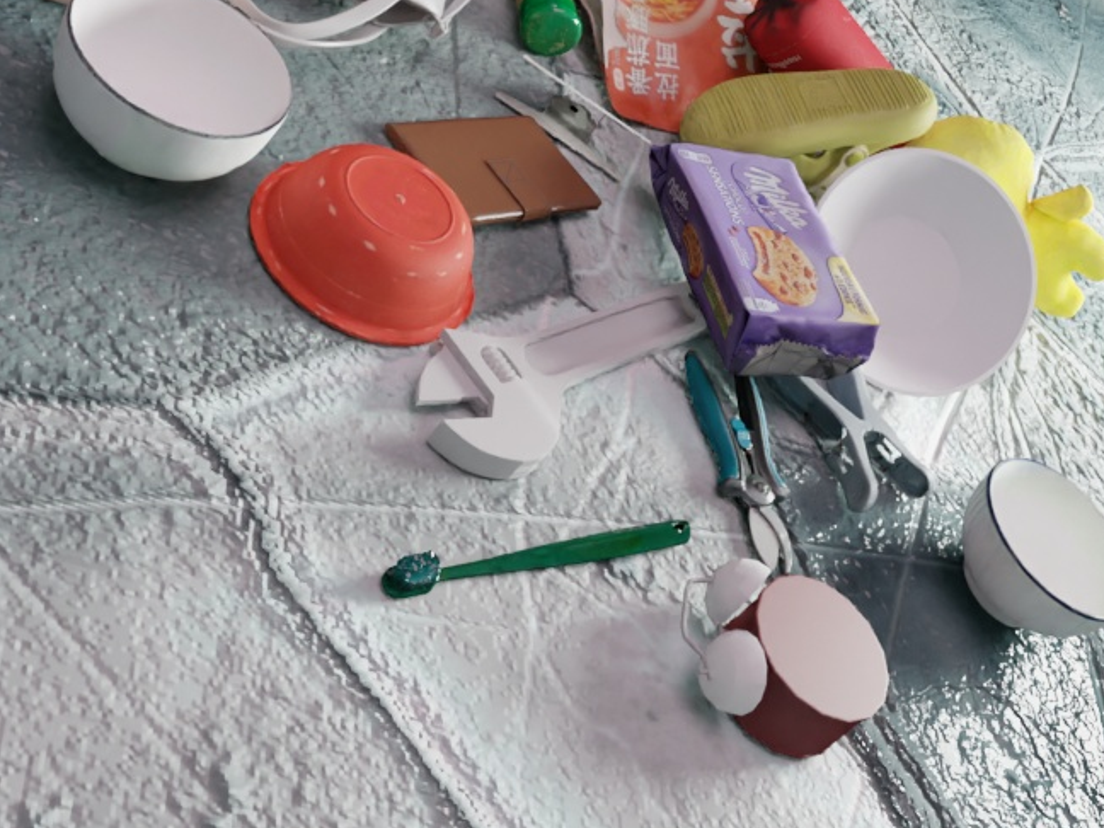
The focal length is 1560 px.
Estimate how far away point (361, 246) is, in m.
0.811
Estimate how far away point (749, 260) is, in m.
0.960
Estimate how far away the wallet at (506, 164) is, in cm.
95.8
